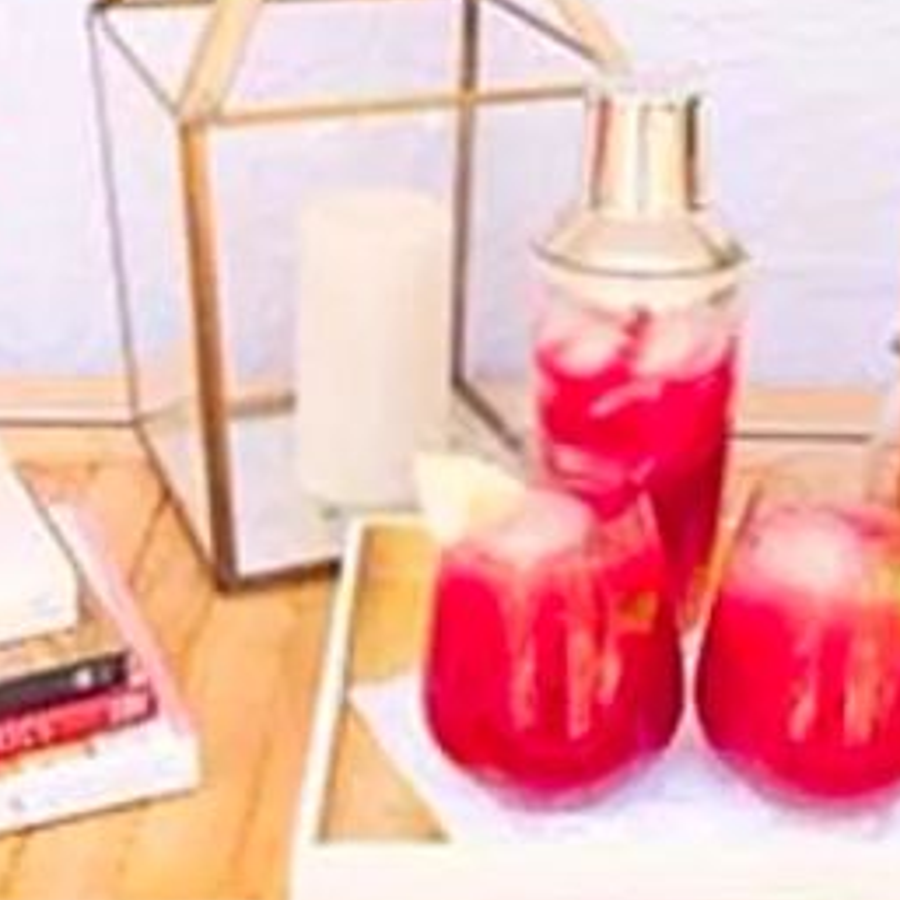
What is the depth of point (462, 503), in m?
0.765
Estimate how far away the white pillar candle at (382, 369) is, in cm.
97.7
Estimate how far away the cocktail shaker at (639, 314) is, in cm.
87.3
